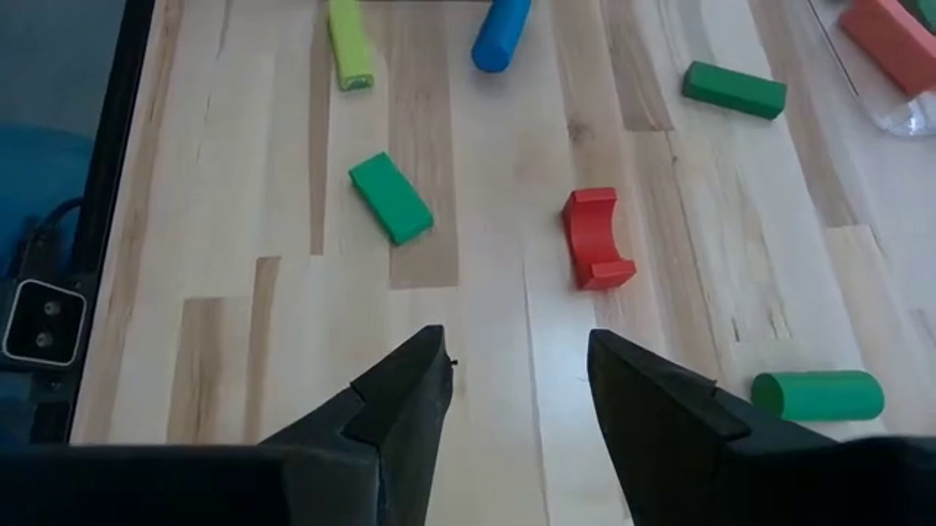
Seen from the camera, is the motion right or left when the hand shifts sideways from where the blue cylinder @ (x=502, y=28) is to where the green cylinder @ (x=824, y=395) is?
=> right
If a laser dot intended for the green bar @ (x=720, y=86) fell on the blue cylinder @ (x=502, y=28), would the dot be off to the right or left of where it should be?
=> left
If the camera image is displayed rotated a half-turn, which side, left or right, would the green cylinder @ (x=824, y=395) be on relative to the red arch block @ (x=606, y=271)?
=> left
